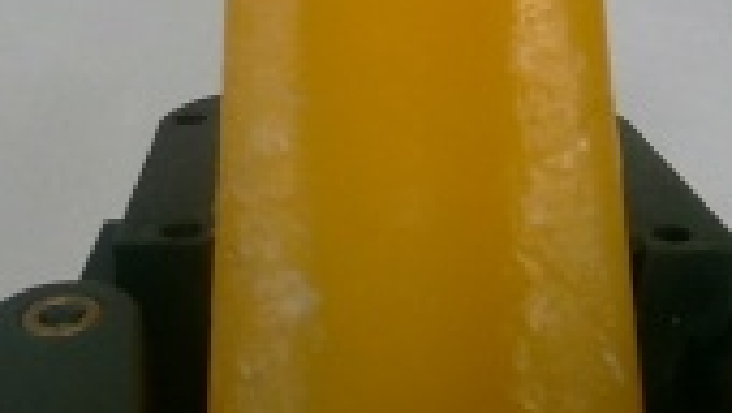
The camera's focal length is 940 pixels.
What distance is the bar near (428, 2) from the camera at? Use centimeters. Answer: roughly 7.8cm
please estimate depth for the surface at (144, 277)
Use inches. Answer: roughly 3.3in
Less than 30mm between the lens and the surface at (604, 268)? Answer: no
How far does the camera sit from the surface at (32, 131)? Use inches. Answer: roughly 7.8in
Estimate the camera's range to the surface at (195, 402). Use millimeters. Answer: roughly 85mm
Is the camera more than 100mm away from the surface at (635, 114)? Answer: yes
